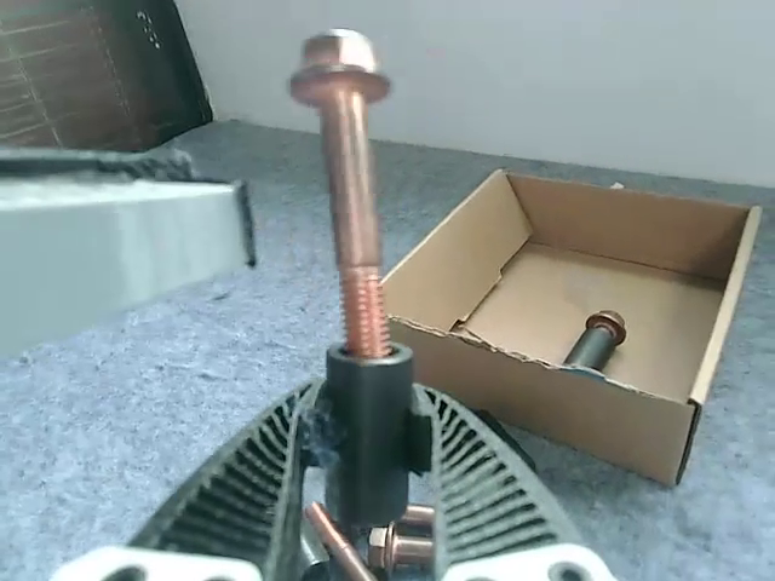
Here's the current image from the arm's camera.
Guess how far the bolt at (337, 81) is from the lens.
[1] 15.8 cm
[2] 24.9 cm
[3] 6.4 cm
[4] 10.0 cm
4
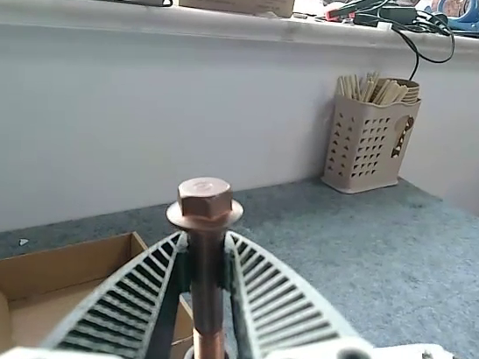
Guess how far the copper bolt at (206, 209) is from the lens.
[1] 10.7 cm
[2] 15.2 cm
1
